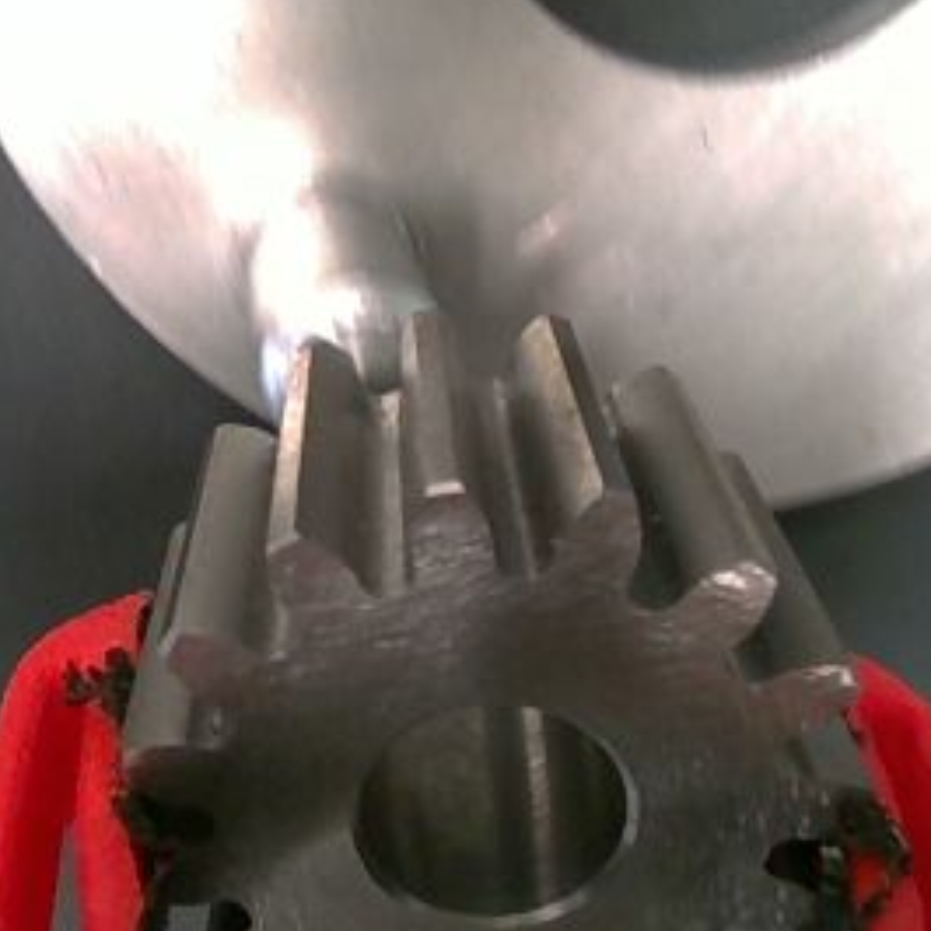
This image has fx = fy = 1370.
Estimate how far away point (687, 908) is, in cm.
7.9
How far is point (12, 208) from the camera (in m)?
0.125
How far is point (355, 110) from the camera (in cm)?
11.9
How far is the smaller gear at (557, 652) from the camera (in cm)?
7.5
